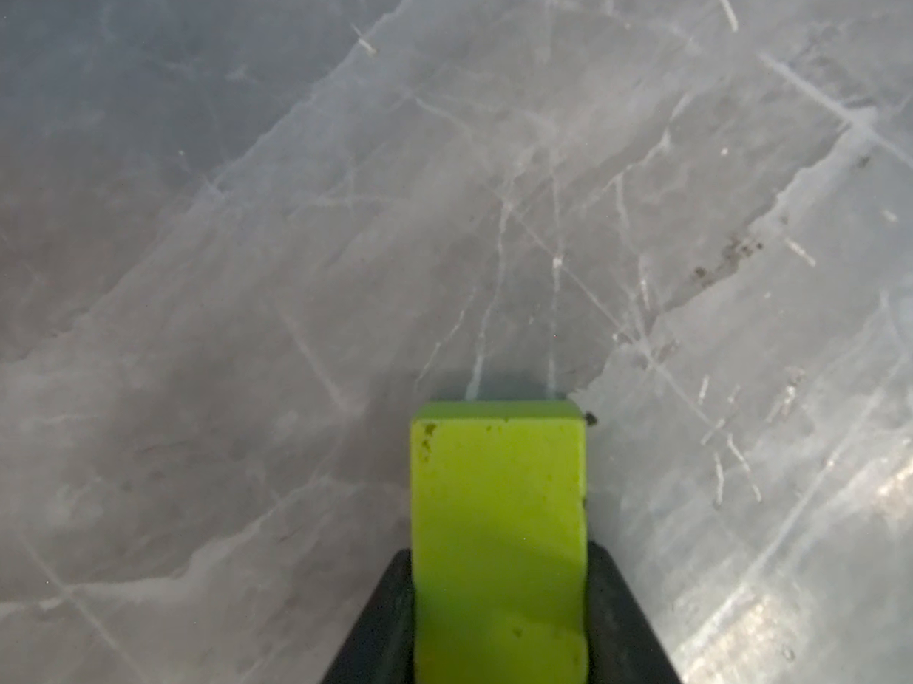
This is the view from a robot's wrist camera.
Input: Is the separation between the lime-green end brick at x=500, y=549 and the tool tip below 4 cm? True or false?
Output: true
